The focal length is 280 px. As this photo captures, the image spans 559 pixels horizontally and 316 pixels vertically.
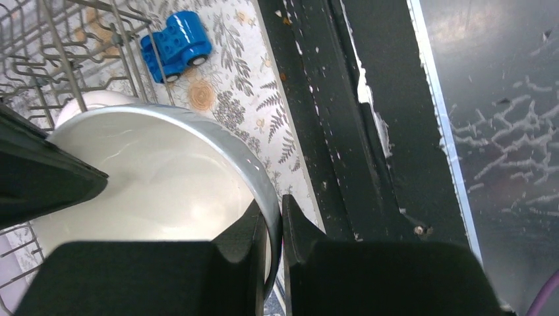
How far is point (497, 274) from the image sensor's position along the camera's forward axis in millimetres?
306

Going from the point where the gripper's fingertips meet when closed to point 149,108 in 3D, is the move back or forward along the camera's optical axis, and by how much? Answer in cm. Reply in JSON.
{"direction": "back", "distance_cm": 4.1}

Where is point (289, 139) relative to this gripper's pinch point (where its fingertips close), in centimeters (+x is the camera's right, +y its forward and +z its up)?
(1.2, 20.3, 4.6)

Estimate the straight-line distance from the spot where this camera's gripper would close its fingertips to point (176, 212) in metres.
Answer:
0.069

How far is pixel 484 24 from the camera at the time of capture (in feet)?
0.856

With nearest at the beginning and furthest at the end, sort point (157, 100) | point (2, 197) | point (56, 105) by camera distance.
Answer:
point (2, 197), point (157, 100), point (56, 105)

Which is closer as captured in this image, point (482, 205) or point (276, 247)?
point (276, 247)

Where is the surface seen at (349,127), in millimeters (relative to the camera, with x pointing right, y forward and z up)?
(78, 323, 38)

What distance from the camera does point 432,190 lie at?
1.008 ft

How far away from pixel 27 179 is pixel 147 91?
0.321 metres

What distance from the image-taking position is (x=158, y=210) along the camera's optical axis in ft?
0.566

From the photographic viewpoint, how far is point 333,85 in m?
0.319

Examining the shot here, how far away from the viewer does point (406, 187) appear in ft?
1.036

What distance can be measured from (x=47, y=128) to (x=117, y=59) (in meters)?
0.213

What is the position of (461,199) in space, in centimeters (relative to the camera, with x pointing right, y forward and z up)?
(19.3, 30.0, -4.1)

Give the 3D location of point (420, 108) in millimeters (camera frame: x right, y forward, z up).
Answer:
(145, 293, 54)

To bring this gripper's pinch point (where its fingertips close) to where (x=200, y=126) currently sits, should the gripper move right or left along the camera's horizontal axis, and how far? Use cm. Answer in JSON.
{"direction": "left", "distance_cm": 2.9}

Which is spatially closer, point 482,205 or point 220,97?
point 482,205

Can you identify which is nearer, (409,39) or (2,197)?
(2,197)

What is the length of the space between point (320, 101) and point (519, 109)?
193mm

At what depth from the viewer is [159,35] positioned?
33.3cm

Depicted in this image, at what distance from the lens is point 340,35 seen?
0.305 m

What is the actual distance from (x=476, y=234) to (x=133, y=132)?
34.1cm

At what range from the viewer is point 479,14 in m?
0.260

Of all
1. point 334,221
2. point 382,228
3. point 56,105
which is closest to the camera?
point 382,228

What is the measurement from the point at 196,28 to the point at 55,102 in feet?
1.045

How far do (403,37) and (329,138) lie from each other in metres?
0.129
